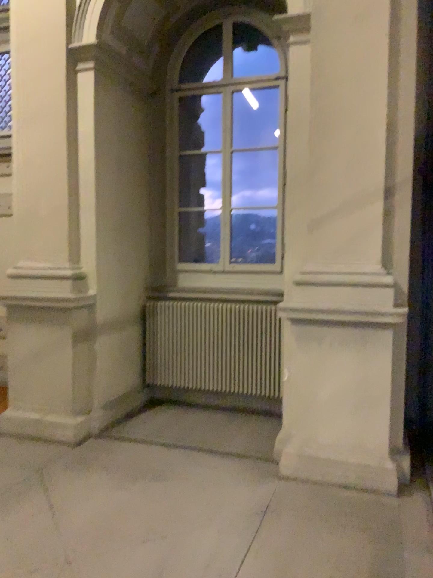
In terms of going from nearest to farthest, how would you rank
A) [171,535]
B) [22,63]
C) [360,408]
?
[171,535] < [360,408] < [22,63]

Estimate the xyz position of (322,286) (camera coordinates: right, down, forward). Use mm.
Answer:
(788, 30, 3539)

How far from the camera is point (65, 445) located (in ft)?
13.9

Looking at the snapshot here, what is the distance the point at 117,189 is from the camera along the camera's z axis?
4.77 m

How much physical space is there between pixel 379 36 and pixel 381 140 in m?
0.72

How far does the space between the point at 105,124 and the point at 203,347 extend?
2.39m

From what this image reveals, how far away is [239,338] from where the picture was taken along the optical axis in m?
4.83

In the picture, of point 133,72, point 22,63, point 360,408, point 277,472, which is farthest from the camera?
point 133,72

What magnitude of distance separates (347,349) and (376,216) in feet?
3.26

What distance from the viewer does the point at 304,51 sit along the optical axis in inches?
144

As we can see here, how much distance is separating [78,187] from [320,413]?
9.30ft

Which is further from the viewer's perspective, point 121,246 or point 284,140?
point 121,246

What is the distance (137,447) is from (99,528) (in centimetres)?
127

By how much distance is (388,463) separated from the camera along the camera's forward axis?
3.47 m

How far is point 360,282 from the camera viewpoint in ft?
11.4

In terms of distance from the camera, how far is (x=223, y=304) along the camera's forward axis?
16.0ft

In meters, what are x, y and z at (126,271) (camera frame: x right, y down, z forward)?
(-0.92, -0.12, 4.96)

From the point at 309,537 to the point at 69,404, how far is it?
7.94 ft

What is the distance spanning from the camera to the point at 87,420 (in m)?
4.40

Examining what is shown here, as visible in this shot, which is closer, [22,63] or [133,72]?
[22,63]

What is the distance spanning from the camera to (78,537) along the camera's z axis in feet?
9.43

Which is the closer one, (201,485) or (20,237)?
(201,485)

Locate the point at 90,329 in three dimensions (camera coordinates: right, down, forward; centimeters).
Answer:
(-117, 44, 448)
